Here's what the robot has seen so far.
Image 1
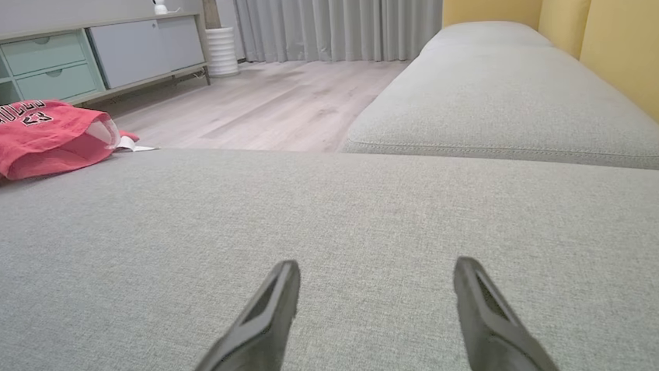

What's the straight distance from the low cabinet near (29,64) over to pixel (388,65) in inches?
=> 98.3 inches
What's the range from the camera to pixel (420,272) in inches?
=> 9.4 inches
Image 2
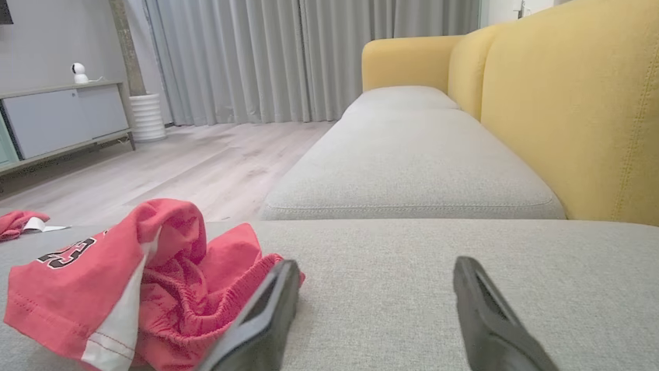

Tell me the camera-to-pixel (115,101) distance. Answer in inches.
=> 117.3 inches
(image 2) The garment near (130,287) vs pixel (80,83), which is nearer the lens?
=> the garment near (130,287)
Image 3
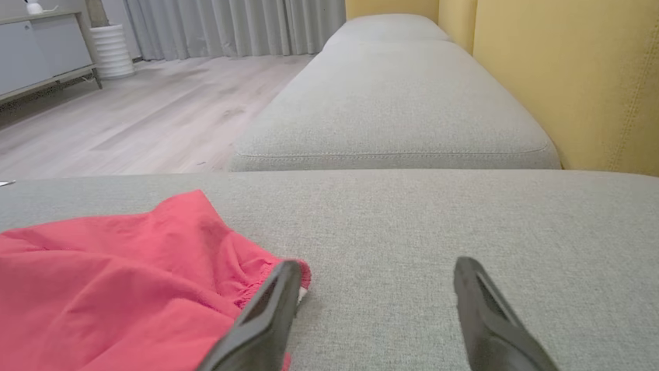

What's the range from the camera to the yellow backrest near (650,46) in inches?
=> 17.6 inches
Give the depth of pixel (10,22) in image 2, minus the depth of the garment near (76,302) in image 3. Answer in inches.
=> 92.8 inches
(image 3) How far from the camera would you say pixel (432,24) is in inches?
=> 79.8 inches
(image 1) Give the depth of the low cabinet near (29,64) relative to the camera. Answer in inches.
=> 78.5 inches
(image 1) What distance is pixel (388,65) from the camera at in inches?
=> 137.6 inches
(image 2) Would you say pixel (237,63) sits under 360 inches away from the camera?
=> yes
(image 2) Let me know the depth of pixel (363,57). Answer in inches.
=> 115.7 inches
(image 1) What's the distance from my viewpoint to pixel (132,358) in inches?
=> 8.4 inches
